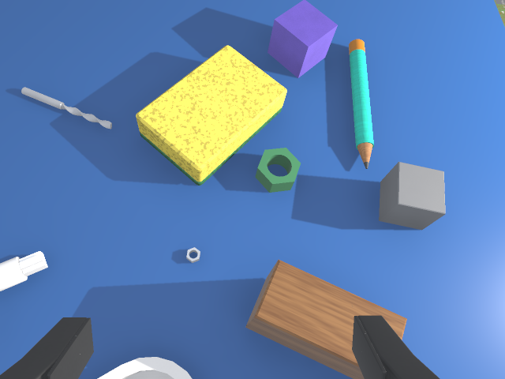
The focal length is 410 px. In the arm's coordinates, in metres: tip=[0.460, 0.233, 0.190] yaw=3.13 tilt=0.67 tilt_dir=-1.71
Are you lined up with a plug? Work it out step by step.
Plug: at (20, 269)
Where the gripper would land if lowered straight down: (209, 360)
Offset right in the picture: about -0.133 m
Offset up in the picture: about 0.058 m
Picture right, in the arm's axes = (cos(yaw), sin(yaw)) = (cos(3.13), sin(3.13)) = (-1.000, 0.012)
Picture up, in the arm's axes = (-sin(yaw), cos(yaw)) = (-0.012, -1.000)
Move = offset right * picture right + offset up * picture up = -0.133 * (-1.000, 0.012) + 0.058 * (-0.012, -1.000) = (0.132, -0.060) m
New position = tip + move = (0.460, 0.233) + (0.132, -0.060) = (0.592, 0.173) m
Length of the move = sqrt(0.132^2 + (-0.060)^2) = 0.145 m
Lined up (within 0.02 m)? 0.145 >= 0.02, so no
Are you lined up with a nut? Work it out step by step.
Nut: at (193, 259)
Where the gripper would land if lowered straight down: (209, 360)
Offset right in the picture: about -0.014 m
Offset up in the picture: about 0.071 m
Picture right, in the arm's axes = (cos(yaw), sin(yaw)) = (cos(3.13), sin(3.13)) = (-1.000, 0.012)
Picture up, in the arm's axes = (-sin(yaw), cos(yaw)) = (-0.012, -1.000)
Move = offset right * picture right + offset up * picture up = -0.014 * (-1.000, 0.012) + 0.071 * (-0.012, -1.000) = (0.013, -0.071) m
New position = tip + move = (0.460, 0.233) + (0.013, -0.071) = (0.473, 0.162) m
Length of the move = sqrt(0.013^2 + (-0.071)^2) = 0.072 m
Lined up (within 0.02 m)? 0.072 >= 0.02, so no
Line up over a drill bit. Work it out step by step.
Drill bit: at (62, 106)
Where the gripper would land if lowered straight down: (209, 360)
Offset right in the picture: about -0.132 m
Offset up in the picture: about 0.201 m
Picture right, in the arm's axes = (cos(yaw), sin(yaw)) = (cos(3.13), sin(3.13)) = (-1.000, 0.012)
Picture up, in the arm's axes = (-sin(yaw), cos(yaw)) = (-0.012, -1.000)
Move = offset right * picture right + offset up * picture up = -0.132 * (-1.000, 0.012) + 0.201 * (-0.012, -1.000) = (0.130, -0.203) m
New position = tip + move = (0.460, 0.233) + (0.130, -0.203) = (0.590, 0.030) m
Length of the move = sqrt(0.130^2 + (-0.203)^2) = 0.241 m
Lined up before moving (within 0.02 m)? 0.241 >= 0.02, so no
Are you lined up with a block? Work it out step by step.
Block: at (314, 317)
Where the gripper would land if lowered straight down: (209, 360)
Offset right in the picture: about 0.063 m
Offset up in the picture: about 0.022 m
Picture right, in the arm's axes = (cos(yaw), sin(yaw)) = (cos(3.13), sin(3.13)) = (-1.000, 0.012)
Picture up, in the arm's axes = (-sin(yaw), cos(yaw)) = (-0.012, -1.000)
Move = offset right * picture right + offset up * picture up = 0.063 * (-1.000, 0.012) + 0.022 * (-0.012, -1.000) = (-0.063, -0.021) m
New position = tip + move = (0.460, 0.233) + (-0.063, -0.021) = (0.397, 0.212) m
Length of the move = sqrt((-0.063)^2 + (-0.021)^2) = 0.066 m
Lined up (within 0.02 m)? 0.066 >= 0.02, so no
